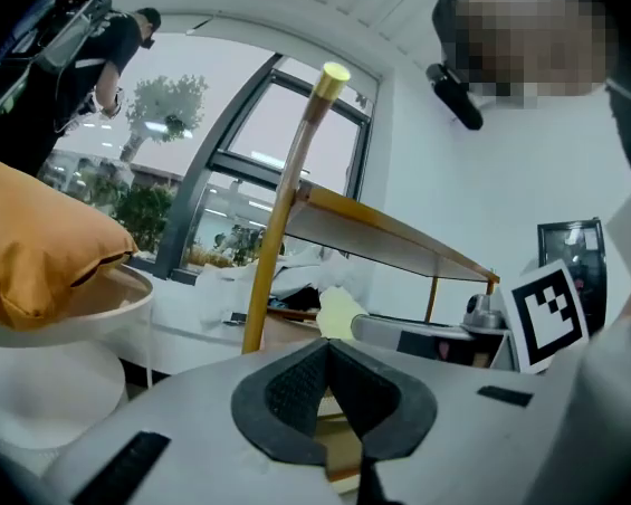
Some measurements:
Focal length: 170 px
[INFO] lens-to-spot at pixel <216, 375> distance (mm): 58
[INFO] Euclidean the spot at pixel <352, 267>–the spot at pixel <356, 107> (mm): 1277
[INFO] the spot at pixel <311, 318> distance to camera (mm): 457
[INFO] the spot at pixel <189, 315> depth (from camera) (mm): 469
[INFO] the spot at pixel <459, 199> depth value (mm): 1126
